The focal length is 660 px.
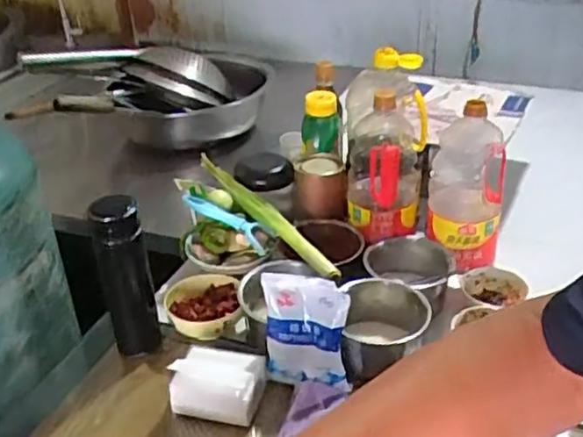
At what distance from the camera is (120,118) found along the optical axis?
1.27 metres

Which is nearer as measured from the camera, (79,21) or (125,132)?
(125,132)

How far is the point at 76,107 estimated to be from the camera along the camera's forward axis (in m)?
1.23

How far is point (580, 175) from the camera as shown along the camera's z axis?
5.348 feet

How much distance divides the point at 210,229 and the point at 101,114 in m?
0.41

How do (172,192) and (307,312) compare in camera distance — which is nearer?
(307,312)

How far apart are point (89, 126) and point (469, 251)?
29.39 inches

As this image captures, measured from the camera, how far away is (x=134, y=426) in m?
0.82

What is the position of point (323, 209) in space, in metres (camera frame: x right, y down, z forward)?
(0.053, -0.015, 1.083)

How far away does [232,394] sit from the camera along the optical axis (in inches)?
31.18

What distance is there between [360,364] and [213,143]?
683mm

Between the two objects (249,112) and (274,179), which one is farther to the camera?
(249,112)

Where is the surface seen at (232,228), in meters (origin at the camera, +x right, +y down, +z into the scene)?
(-0.088, 0.015, 0.991)

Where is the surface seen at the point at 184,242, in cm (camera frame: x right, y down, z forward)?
(-16.3, 3.7, 102.2)

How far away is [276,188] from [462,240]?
1.042 ft

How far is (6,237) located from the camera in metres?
0.87

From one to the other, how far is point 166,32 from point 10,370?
1105 mm

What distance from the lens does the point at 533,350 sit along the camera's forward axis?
38.0 centimetres

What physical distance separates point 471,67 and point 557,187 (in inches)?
14.55

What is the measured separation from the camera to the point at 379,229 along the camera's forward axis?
1004 mm

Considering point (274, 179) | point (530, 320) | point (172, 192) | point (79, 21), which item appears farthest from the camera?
point (79, 21)

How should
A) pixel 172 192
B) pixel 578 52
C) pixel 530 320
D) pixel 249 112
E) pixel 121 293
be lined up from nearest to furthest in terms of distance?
1. pixel 530 320
2. pixel 121 293
3. pixel 172 192
4. pixel 249 112
5. pixel 578 52

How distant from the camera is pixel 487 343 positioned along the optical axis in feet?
1.30
